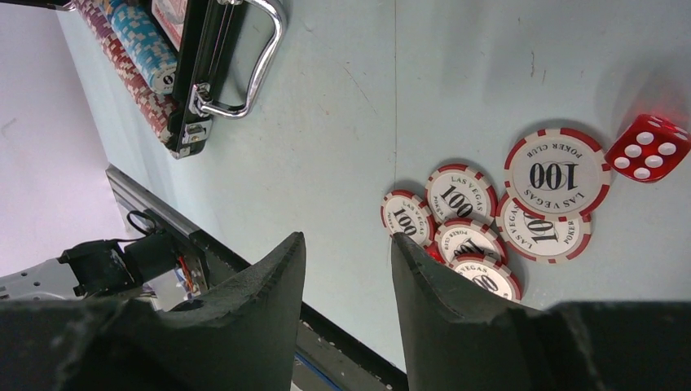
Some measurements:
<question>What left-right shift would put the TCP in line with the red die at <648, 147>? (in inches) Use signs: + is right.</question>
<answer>3.8</answer>
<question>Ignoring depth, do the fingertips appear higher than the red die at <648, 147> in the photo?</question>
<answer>no</answer>
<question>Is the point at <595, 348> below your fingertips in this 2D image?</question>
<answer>yes</answer>
